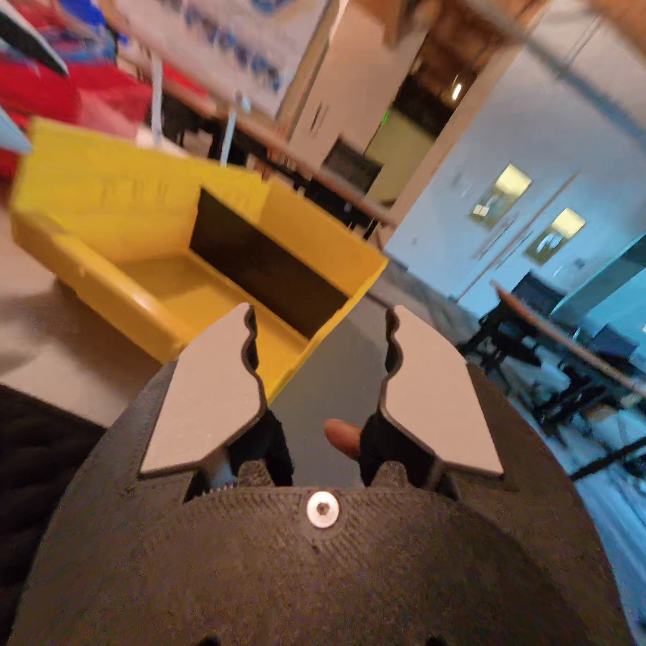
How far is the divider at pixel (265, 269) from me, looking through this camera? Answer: 28.8 cm
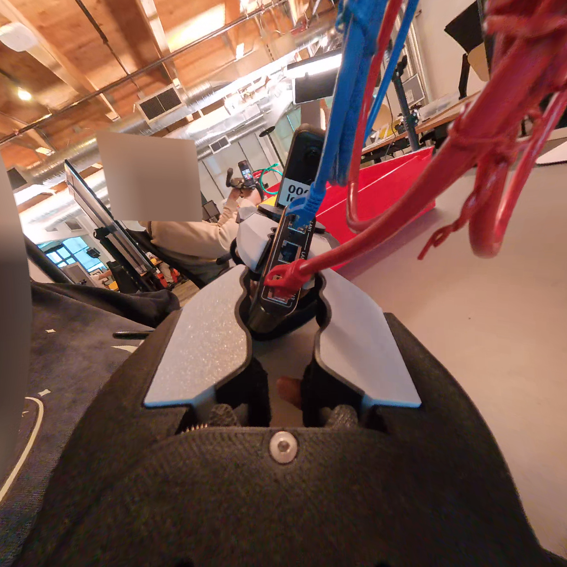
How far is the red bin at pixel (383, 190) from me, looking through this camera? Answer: 38.7 cm
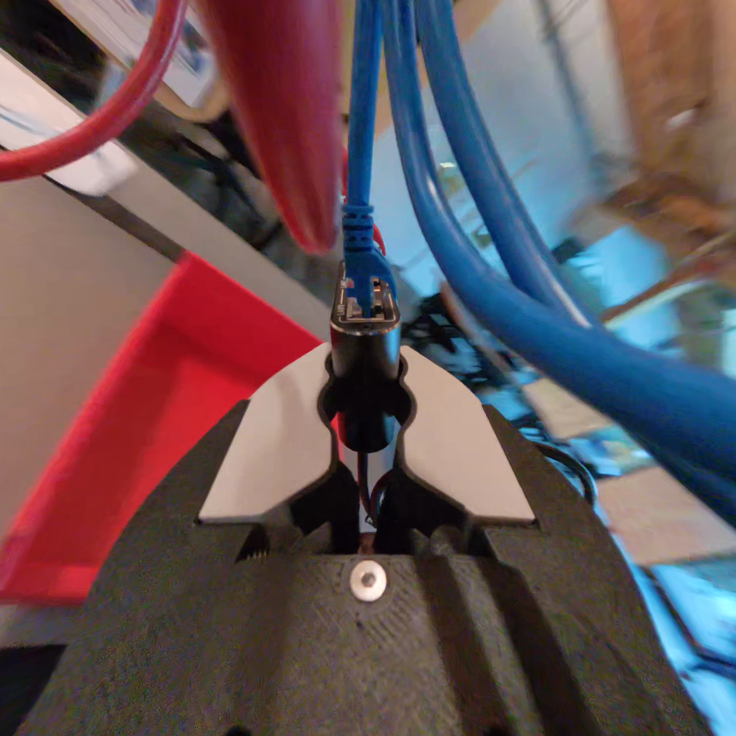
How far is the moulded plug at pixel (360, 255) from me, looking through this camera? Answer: 9.1 cm
